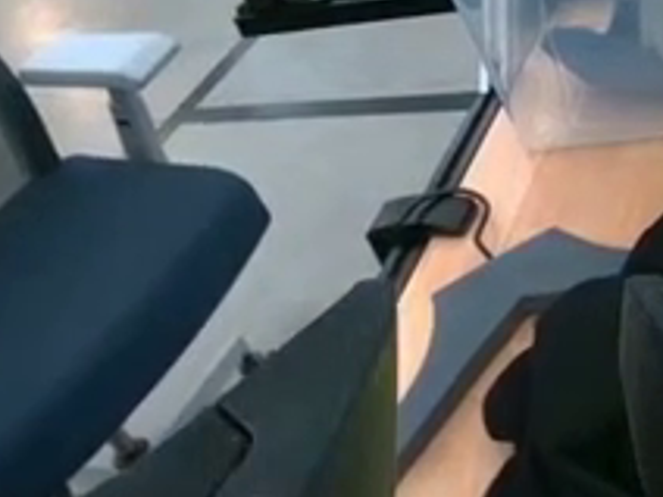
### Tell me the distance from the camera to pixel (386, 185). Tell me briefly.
The camera is 2.1 m from pixel (386, 185).

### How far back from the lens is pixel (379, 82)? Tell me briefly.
Close to 2.5 m.

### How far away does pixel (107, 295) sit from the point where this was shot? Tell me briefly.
Roughly 1.2 m from the viewpoint.

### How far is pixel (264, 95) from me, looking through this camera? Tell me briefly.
That's 2.7 m.

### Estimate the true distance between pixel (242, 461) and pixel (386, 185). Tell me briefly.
Around 2.1 m, point to point.

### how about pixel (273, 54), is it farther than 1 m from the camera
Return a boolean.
True

